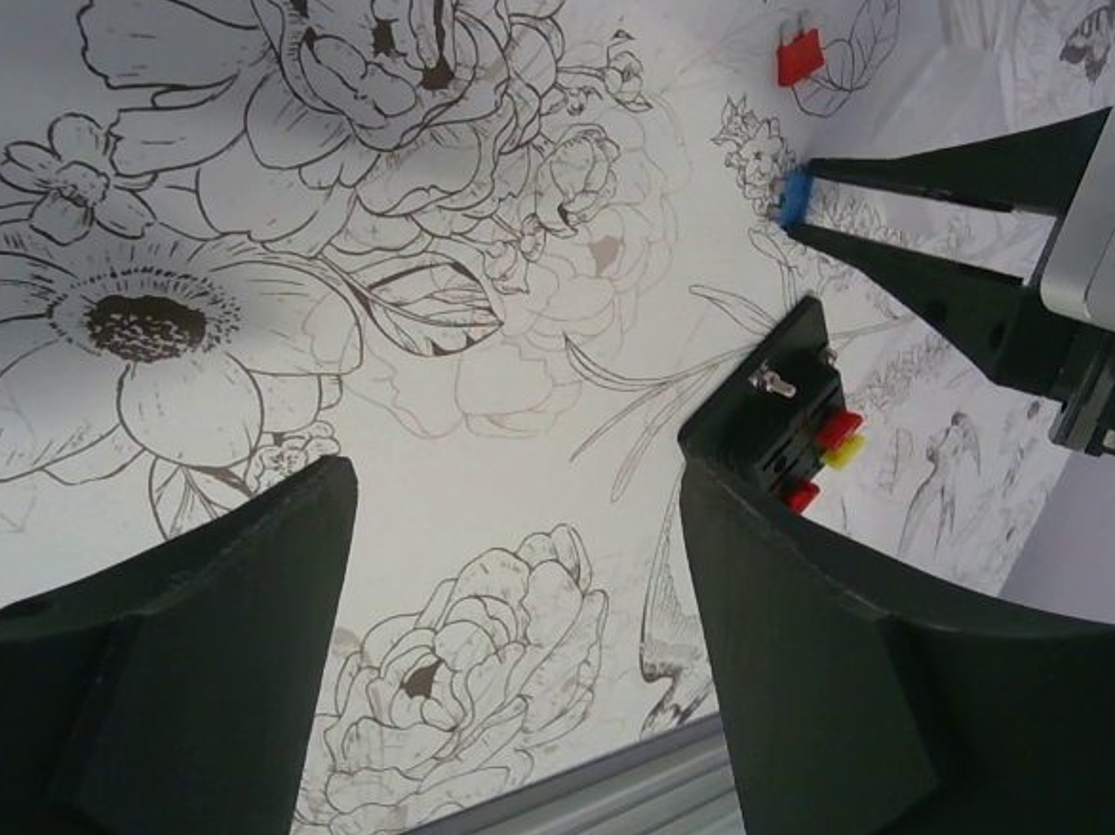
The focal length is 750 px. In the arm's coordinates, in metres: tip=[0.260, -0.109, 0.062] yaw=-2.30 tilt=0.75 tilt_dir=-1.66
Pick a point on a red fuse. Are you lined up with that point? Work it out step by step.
Red fuse: at (798, 58)
Where the gripper would land if lowered straight down: (361, 371)
Error right in the image ≈ 0.160 m
Error up in the image ≈ 0.070 m
Image right, in the arm's axes = (cos(yaw), sin(yaw)) = (cos(-2.30), sin(-2.30)) = (-0.666, -0.746)
Image up, in the arm's axes = (-sin(yaw), cos(yaw)) = (0.746, -0.666)
Move = error right * image right + error up * image up = 0.160 * (-0.666, -0.746) + 0.070 * (0.746, -0.666) = (-0.054, -0.166) m
Target = tip + move = (0.260, -0.109) + (-0.054, -0.166) = (0.206, -0.275) m
Length of the move = sqrt((-0.054)^2 + (-0.166)^2) = 0.175 m
Lined up (within 0.02 m)? 0.175 >= 0.02, so no
